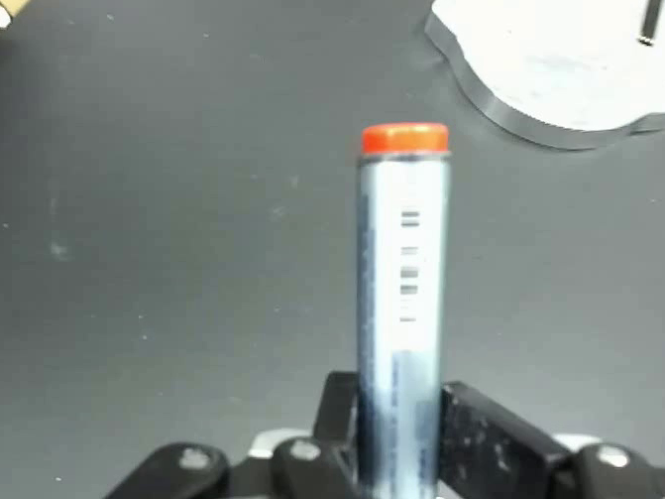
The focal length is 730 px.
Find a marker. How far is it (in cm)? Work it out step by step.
Location: (404, 163)
Edge pixels: (358, 345), (439, 346)
Span in the image = √((439 - 358)² + (346 - 345)²) = 81 px
Physical span ≈ 1.7 cm
Distance = focal length · physical span / span in the image = 730 · 1.7 / 81 = 15.3 cm
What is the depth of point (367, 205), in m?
0.149
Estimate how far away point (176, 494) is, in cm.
11.2
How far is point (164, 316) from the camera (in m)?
0.392
